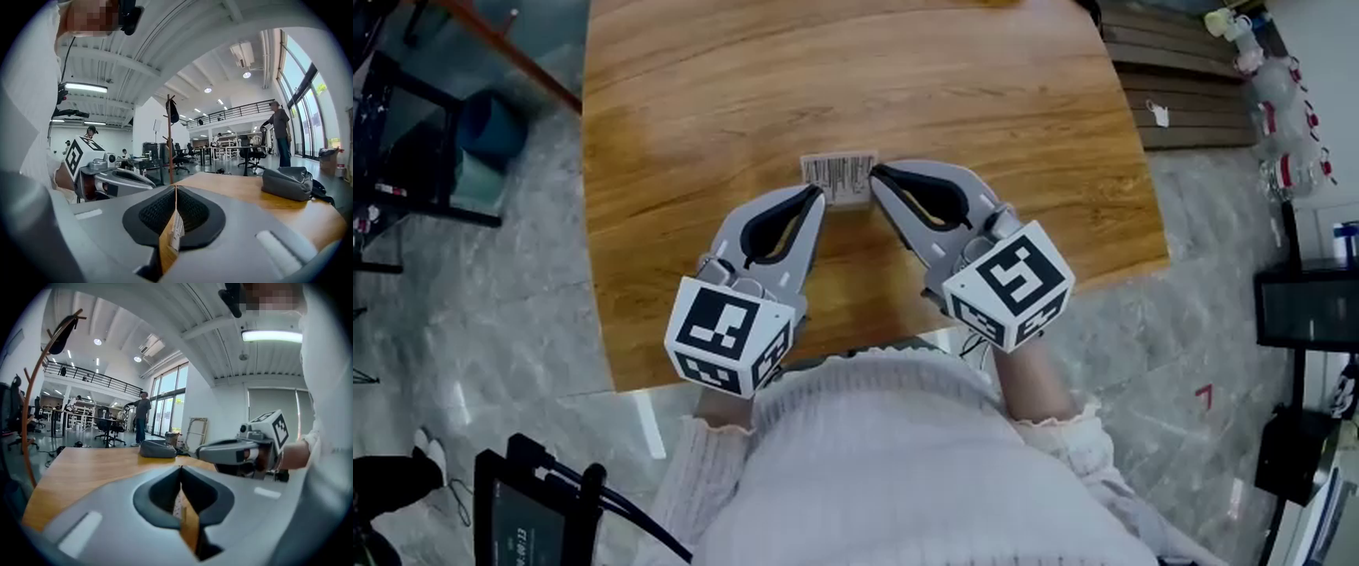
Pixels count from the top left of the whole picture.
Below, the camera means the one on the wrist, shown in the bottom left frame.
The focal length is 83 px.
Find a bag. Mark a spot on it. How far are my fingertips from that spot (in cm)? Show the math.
Where the fingertips would meet: pixel (183, 463), depth: about 11.0 cm
Bag: pixel (157, 449), depth: about 64.9 cm
Ahead = object depth - fingertip depth = 64.9 - 11.0 = 53.9 cm
Right of the fingertips: about -17.4 cm
Down from the fingertips: about 14.7 cm
Distance = sqrt(ahead^2 + right^2 + down^2) = sqrt(53.9^2 + (-17.4)^2 + 14.7^2) = 58.5 cm
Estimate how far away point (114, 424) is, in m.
2.012
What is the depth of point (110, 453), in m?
0.532
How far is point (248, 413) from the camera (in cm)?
202.2
